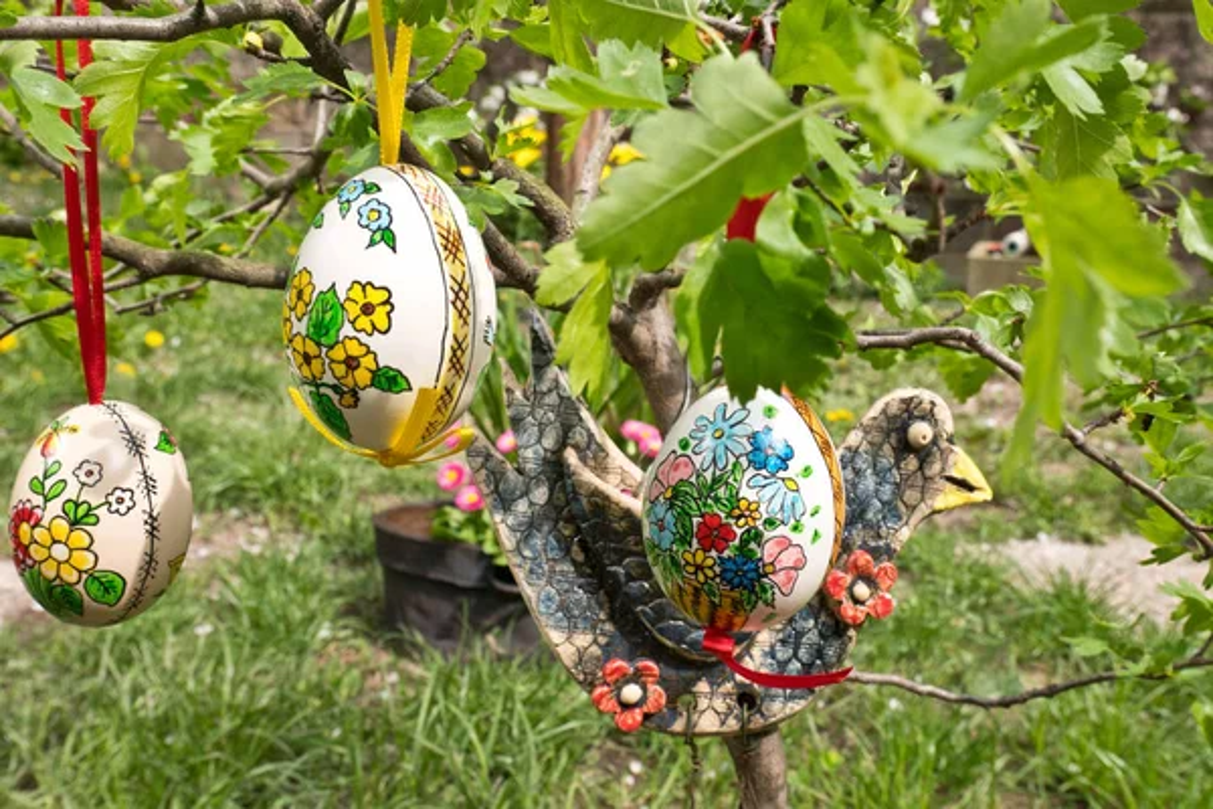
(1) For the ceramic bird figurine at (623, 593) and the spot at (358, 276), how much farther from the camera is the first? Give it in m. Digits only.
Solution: 0.084
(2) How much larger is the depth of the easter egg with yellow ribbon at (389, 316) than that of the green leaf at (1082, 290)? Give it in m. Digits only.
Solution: 0.145
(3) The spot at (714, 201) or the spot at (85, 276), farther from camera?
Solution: spot at (85, 276)
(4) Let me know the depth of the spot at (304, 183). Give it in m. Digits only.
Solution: 0.653
